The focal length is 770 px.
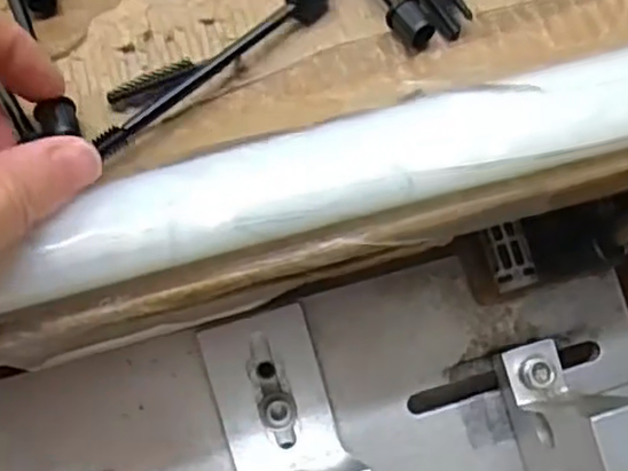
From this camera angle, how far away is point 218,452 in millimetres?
264

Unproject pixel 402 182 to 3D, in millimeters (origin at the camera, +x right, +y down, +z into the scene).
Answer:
(23, -13, 196)

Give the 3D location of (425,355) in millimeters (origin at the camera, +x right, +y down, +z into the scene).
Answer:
(41, 44, 279)

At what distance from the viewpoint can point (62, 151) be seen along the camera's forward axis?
0.188 metres

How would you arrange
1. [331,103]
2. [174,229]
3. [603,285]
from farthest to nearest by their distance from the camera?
[603,285], [331,103], [174,229]

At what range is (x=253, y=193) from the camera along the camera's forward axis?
7.67 inches

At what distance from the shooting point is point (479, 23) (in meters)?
0.230

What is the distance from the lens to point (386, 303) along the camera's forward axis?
0.282 m

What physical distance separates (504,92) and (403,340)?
4.28 inches

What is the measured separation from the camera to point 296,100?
0.220 metres

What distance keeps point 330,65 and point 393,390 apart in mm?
119

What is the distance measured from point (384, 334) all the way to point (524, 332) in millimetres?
53

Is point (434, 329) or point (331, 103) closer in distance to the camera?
point (331, 103)

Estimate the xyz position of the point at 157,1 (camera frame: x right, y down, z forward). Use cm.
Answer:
(-4.7, -7.1, 23.6)

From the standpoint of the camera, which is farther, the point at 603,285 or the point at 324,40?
the point at 603,285

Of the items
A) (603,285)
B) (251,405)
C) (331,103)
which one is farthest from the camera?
(603,285)

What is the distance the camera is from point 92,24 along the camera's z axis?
0.233 metres

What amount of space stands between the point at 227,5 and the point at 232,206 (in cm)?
7.6

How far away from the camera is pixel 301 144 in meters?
0.200

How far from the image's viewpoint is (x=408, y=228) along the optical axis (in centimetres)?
20.3

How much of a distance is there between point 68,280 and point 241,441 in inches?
3.98

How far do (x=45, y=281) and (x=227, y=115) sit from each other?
0.069 metres
